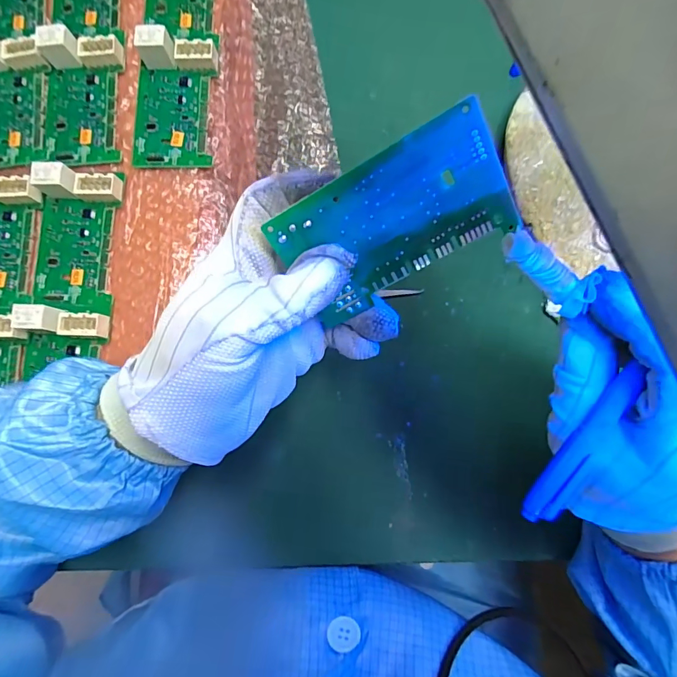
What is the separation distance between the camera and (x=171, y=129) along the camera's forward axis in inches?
12.47

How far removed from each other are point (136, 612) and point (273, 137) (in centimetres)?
33.6

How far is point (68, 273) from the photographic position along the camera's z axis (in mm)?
307

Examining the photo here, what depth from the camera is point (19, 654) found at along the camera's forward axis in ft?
0.70

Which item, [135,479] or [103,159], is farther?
[103,159]

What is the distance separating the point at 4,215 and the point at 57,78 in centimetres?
11.3

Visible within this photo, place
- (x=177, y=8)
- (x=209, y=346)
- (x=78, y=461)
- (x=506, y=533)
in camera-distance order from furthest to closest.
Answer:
1. (x=177, y=8)
2. (x=506, y=533)
3. (x=78, y=461)
4. (x=209, y=346)

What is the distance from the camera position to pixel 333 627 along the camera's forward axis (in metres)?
0.26

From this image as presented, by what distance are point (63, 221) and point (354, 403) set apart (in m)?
0.25

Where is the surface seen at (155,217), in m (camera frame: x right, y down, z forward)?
(-0.134, -0.088, 0.313)

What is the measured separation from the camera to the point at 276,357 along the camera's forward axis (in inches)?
8.52

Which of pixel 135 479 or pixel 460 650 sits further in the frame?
pixel 460 650

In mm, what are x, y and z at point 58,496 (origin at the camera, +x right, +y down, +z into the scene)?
(-129, 73, 198)

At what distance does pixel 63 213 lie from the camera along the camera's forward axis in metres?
0.31

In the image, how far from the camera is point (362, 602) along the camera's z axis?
0.27 metres

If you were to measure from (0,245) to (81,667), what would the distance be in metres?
0.28

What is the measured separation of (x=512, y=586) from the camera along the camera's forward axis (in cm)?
49.0

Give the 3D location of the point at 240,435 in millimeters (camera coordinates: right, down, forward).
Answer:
(-50, 49, 218)

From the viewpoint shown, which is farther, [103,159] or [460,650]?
[103,159]

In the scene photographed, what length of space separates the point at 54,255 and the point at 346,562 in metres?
0.30

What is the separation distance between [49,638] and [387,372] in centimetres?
24.7

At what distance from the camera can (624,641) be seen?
9.92 inches

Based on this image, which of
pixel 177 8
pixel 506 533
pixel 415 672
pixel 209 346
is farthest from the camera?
pixel 177 8
